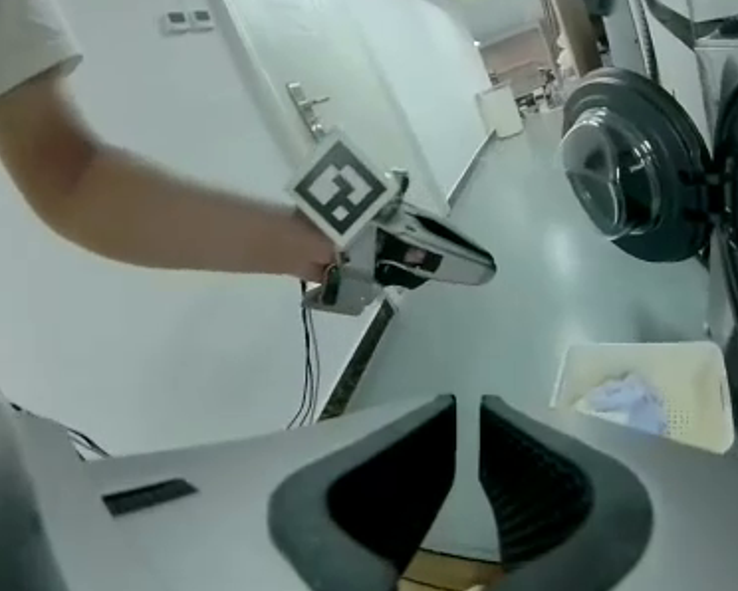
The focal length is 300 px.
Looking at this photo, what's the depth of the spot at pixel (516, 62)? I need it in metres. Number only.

2.993

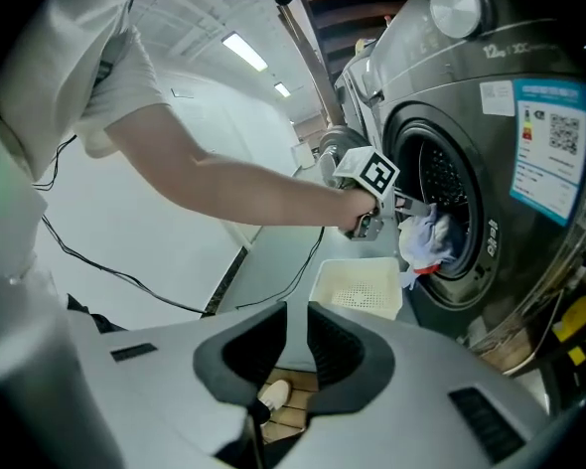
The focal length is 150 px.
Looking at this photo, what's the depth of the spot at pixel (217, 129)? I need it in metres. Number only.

1.362

